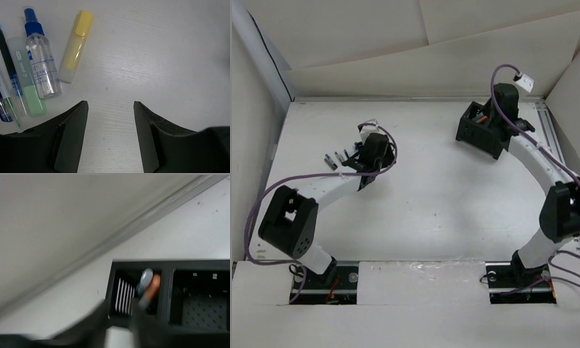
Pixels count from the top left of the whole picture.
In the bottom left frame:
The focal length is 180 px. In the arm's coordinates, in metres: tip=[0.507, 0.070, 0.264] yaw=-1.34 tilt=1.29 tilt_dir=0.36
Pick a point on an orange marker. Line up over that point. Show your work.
Orange marker: at (152, 287)
Spot straight below the gripper: (175, 329)
Offset right in the image ≈ -0.005 m
Offset up in the image ≈ 0.052 m
Image right, in the arm's axes = (cos(yaw), sin(yaw)) = (cos(-1.34), sin(-1.34)) = (0.229, -0.973)
Image up, in the arm's axes = (-sin(yaw), cos(yaw)) = (0.973, 0.229)
Move = offset right × image right + offset up × image up = -0.005 × (0.229, -0.973) + 0.052 × (0.973, 0.229) = (0.049, 0.017) m
Goal = tip + move = (0.507, 0.070) + (0.049, 0.017) = (0.556, 0.087) m
Length of the move = √(0.049² + 0.017²) = 0.052 m
Lined up to begin with (within 0.02 m)? 0.052 ≥ 0.02, so no
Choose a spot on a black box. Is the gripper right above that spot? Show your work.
Black box: at (197, 263)
Spot straight below the gripper: (175, 329)
Offset right in the image ≈ 0.064 m
Offset up in the image ≈ 0.069 m
Image right, in the arm's axes = (cos(yaw), sin(yaw)) = (cos(-1.34), sin(-1.34)) = (0.229, -0.973)
Image up, in the arm's axes = (-sin(yaw), cos(yaw)) = (0.973, 0.229)
Move = offset right × image right + offset up × image up = 0.064 × (0.229, -0.973) + 0.069 × (0.973, 0.229) = (0.082, -0.046) m
Goal = tip + move = (0.507, 0.070) + (0.082, -0.046) = (0.589, 0.024) m
Length of the move = √(0.082² + (-0.046)²) = 0.094 m
Lined up (within 0.02 m)? 0.094 ≥ 0.02, so no
